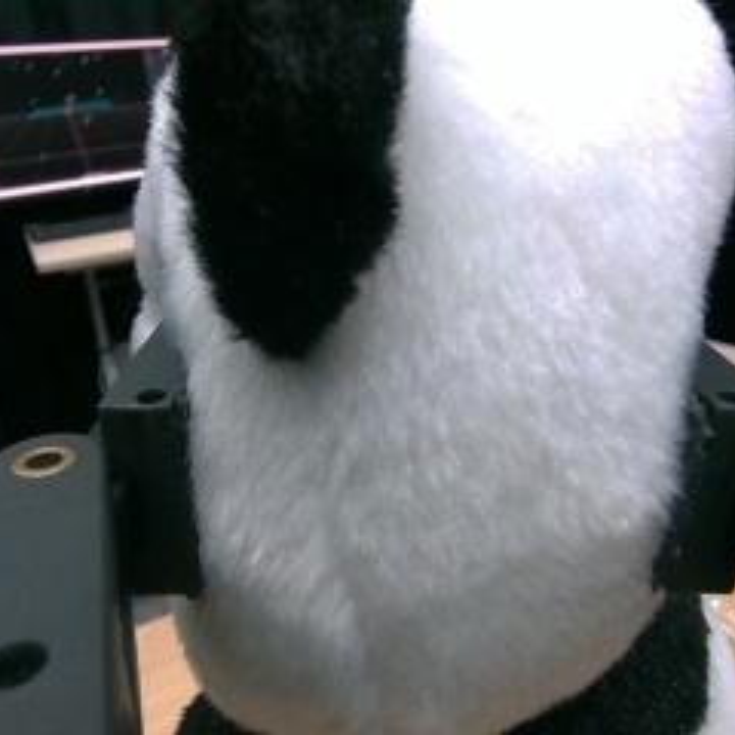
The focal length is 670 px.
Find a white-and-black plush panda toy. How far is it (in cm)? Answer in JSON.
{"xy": [436, 197], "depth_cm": 6.7}
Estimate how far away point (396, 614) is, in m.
0.074
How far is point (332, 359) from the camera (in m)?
0.071
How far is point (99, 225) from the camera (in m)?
1.653
